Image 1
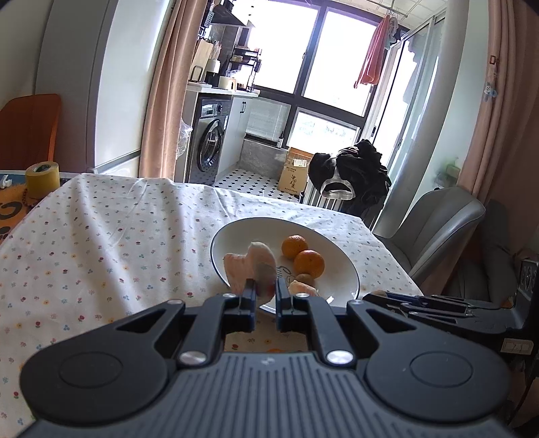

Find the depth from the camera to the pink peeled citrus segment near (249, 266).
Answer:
The pink peeled citrus segment near (249, 266) sits 13.9 centimetres from the camera.
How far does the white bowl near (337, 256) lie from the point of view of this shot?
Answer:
The camera is separated from the white bowl near (337, 256) by 38.2 centimetres.
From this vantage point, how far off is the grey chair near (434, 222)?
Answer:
The grey chair near (434, 222) is at a depth of 102.7 centimetres.
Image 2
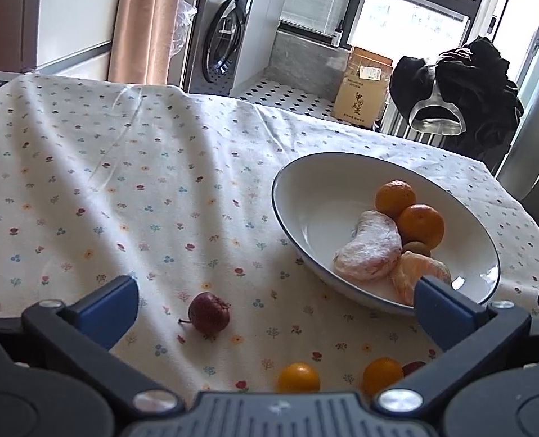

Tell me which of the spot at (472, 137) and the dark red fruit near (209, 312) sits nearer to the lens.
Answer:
Between the spot at (472, 137) and the dark red fruit near (209, 312), the lens is nearest to the dark red fruit near (209, 312).
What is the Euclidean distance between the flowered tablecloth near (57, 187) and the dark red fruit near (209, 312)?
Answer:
Measured in 3D, the distance from the flowered tablecloth near (57, 187) to the dark red fruit near (209, 312) is 17.1 centimetres.
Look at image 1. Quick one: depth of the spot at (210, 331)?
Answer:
The spot at (210, 331) lies at roughly 7.2 centimetres from the camera.
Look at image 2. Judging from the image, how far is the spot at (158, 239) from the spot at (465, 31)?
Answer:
Straight-line distance, the spot at (158, 239) to the spot at (465, 31): 283.8 centimetres.
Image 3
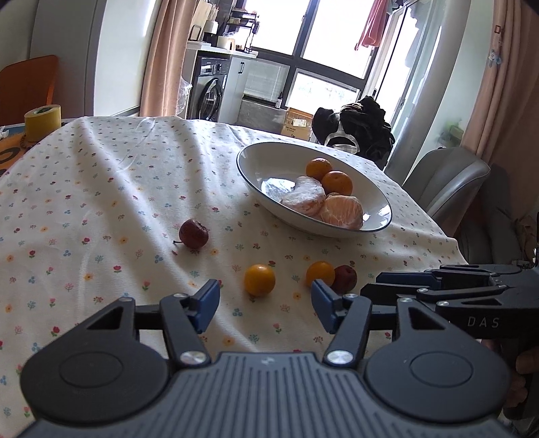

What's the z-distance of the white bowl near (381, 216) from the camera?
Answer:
The distance between the camera and the white bowl near (381, 216) comes out to 29.3 centimetres.
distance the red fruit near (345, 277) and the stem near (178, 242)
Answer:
The distance of the red fruit near (345, 277) from the stem near (178, 242) is about 15.3 centimetres.
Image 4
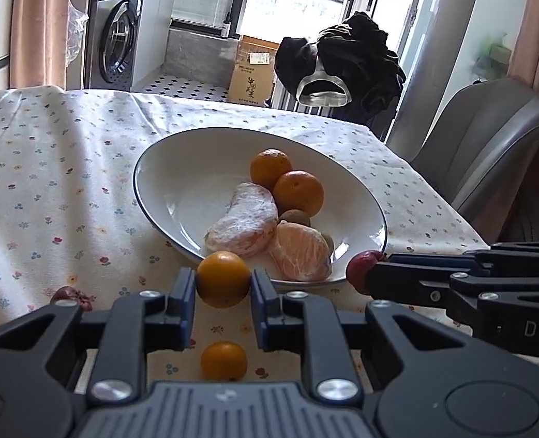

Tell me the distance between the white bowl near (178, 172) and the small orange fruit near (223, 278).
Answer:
The real-world distance between the white bowl near (178, 172) and the small orange fruit near (223, 278) is approximately 20.5 centimetres.
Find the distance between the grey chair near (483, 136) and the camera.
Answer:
Seen from the camera, the grey chair near (483, 136) lies at a depth of 105.4 centimetres.
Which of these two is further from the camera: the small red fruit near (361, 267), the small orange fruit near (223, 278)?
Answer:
Between the small red fruit near (361, 267) and the small orange fruit near (223, 278), the more distant from the lens is the small red fruit.
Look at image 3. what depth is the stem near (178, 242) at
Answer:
In camera coordinates, the stem near (178, 242) has a depth of 21.4 centimetres.
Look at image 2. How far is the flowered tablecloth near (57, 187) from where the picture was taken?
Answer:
The flowered tablecloth near (57, 187) has a depth from the camera of 31.0 centimetres.
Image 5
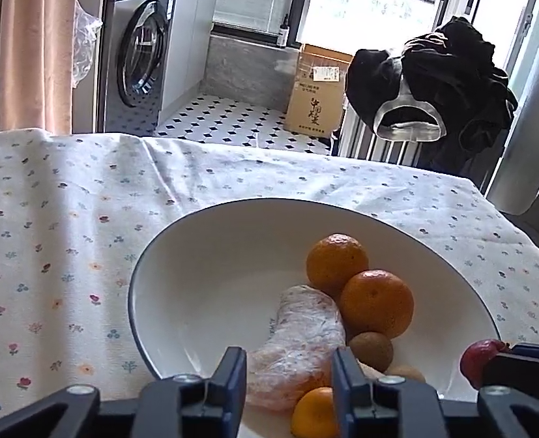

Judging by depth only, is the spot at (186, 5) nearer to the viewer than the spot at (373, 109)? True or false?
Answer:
false
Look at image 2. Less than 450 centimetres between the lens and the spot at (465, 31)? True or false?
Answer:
true
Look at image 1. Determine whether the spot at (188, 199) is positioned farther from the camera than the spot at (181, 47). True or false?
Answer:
false
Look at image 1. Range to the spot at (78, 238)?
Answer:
The camera sees the spot at (78, 238) at a depth of 29.3 centimetres.
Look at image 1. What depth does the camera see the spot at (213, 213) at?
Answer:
In camera coordinates, the spot at (213, 213) has a depth of 46.1 centimetres.
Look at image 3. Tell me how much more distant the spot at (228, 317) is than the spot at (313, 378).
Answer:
The distance from the camera to the spot at (228, 317) exceeds that to the spot at (313, 378) by 11.9 centimetres.
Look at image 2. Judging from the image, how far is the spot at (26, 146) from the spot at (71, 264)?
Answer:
The Euclidean distance from the spot at (26, 146) to the spot at (71, 264) measures 16.1 centimetres.
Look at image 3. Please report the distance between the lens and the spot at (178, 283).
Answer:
Along the camera's viewing axis, the spot at (178, 283) is 17.0 centimetres out.
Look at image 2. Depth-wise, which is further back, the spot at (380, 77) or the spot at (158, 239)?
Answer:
Seen from the camera, of the spot at (380, 77) and the spot at (158, 239) the further one is the spot at (380, 77).
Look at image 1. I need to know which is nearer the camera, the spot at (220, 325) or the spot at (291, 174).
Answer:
From the camera's viewpoint, the closer of the spot at (220, 325) and the spot at (291, 174) is the spot at (220, 325).
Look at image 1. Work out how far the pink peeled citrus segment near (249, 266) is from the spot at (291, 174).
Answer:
Taking depth into account, the pink peeled citrus segment near (249, 266) and the spot at (291, 174) are 249.3 centimetres apart.
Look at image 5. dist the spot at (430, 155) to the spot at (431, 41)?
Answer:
The Euclidean distance from the spot at (430, 155) to the spot at (431, 41) measures 31.5 centimetres.
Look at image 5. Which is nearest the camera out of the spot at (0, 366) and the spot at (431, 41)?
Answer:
Of the spot at (0, 366) and the spot at (431, 41), the one in front from the camera's view is the spot at (0, 366).
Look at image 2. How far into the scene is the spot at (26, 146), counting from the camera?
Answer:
The scene depth at the spot at (26, 146) is 34.7 centimetres.
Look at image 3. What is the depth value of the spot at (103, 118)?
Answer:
The z-distance from the camera to the spot at (103, 118) is 40.5 centimetres.
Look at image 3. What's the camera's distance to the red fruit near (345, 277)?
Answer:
In camera coordinates, the red fruit near (345, 277) has a depth of 21.1 centimetres.
